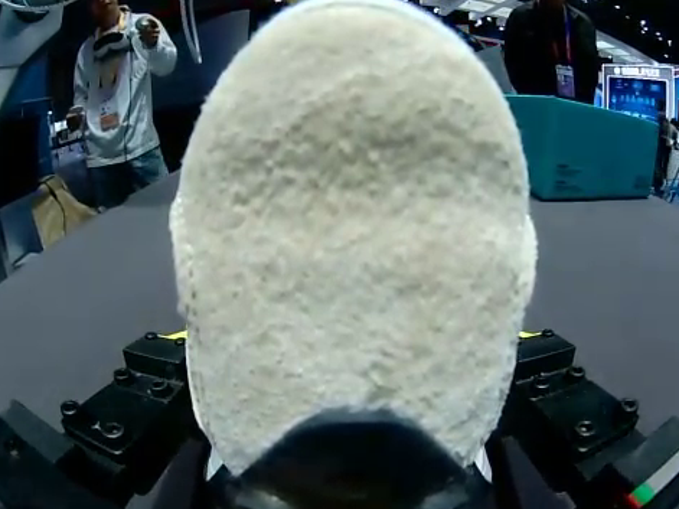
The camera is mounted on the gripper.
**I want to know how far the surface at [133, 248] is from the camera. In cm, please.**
24.6 centimetres

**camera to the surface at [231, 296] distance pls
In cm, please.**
4.9 centimetres

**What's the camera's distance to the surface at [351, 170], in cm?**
4.4 centimetres

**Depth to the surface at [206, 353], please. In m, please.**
0.053 metres

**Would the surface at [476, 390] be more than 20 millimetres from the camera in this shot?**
yes

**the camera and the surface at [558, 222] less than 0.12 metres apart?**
no

